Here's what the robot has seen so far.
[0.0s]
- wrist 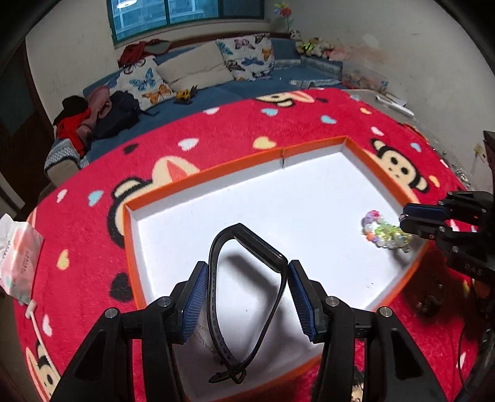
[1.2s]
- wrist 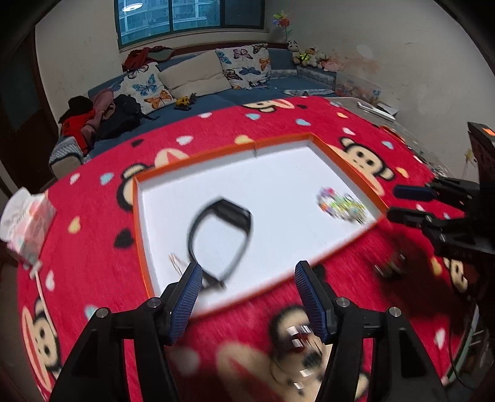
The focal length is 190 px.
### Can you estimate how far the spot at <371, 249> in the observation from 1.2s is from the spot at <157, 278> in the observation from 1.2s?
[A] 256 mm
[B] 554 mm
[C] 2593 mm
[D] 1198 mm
[A]

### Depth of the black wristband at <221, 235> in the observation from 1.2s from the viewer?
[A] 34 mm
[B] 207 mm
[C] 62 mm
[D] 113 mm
[B]

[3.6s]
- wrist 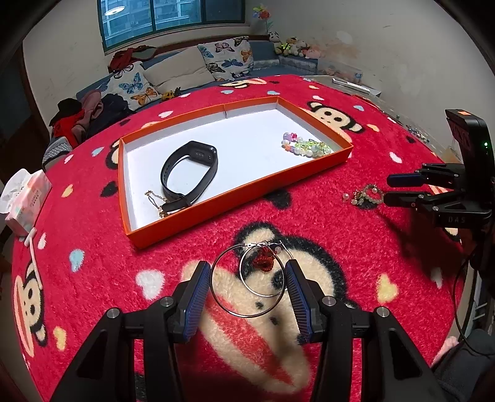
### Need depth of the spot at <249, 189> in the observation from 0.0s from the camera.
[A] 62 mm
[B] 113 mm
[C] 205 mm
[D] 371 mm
[C]

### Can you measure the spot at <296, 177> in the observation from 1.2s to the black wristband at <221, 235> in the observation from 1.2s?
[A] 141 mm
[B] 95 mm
[A]

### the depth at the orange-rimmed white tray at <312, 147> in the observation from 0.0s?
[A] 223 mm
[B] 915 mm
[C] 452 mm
[A]

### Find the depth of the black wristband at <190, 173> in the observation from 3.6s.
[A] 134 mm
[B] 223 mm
[B]

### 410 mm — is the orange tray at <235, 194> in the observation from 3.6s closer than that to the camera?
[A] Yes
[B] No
[A]

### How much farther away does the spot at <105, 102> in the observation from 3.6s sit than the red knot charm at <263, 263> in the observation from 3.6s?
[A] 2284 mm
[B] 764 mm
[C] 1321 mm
[B]

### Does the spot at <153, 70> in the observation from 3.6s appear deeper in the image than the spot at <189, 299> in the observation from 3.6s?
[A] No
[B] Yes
[B]

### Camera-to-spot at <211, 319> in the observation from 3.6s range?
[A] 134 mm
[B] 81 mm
[A]

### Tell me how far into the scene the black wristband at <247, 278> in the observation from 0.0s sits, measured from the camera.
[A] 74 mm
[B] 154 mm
[B]

